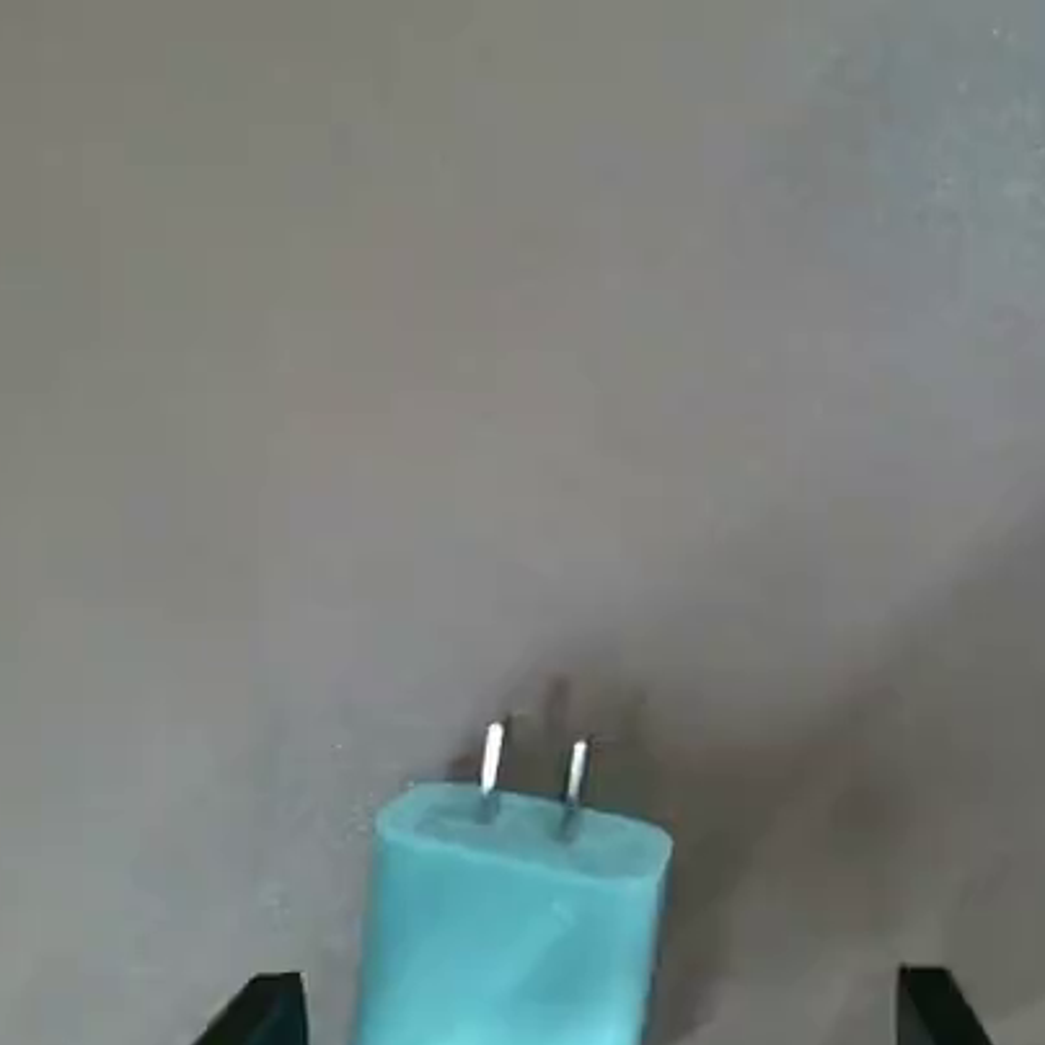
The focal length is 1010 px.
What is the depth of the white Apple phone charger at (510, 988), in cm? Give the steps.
Physical size ≈ 4.2 cm
Edges: (360, 964), (646, 1010)
Apparent size = √((646 - 360)² + (1010 - 964)²) = 290 px
Depth = focal length · physical size / apparent size = 1010 · 4.2 / 290 = 14.6 cm
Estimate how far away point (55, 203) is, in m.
0.161
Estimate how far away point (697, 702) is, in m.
0.155
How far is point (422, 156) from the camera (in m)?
0.152
